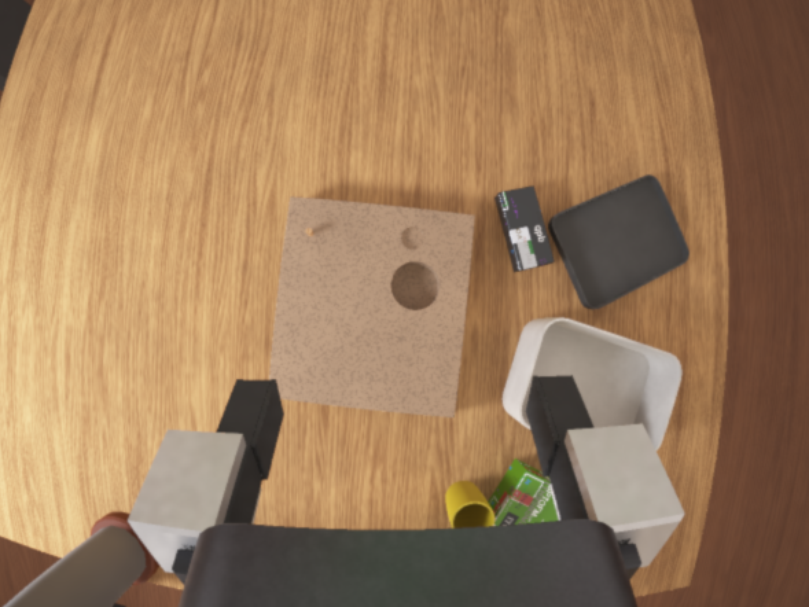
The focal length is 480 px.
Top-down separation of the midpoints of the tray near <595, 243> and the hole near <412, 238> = 22.5 cm
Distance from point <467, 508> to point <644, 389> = 22.8 cm
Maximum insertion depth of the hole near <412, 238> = 0.4 cm
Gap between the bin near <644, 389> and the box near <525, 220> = 5.0 cm
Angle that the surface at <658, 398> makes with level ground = 90°
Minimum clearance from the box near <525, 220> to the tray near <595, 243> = 1.1 cm
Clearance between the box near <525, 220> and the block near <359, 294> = 3.1 cm
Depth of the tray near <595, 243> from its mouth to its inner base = 1.1 cm
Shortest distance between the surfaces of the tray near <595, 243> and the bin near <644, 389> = 2.4 cm
